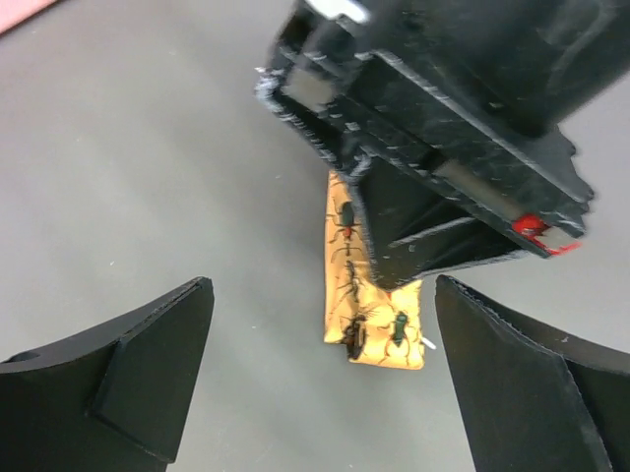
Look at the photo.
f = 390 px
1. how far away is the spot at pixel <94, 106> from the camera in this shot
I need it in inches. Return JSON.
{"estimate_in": 9.4}
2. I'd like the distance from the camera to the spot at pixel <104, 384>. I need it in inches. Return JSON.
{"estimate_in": 3.1}
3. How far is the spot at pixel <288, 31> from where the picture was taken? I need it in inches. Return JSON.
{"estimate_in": 3.7}
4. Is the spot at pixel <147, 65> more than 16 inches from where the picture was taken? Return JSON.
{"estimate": false}
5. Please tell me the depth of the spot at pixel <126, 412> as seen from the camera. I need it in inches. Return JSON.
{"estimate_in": 3.4}
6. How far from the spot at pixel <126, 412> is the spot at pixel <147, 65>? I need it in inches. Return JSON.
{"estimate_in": 8.8}
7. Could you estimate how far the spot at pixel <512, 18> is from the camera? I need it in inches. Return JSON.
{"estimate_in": 3.2}
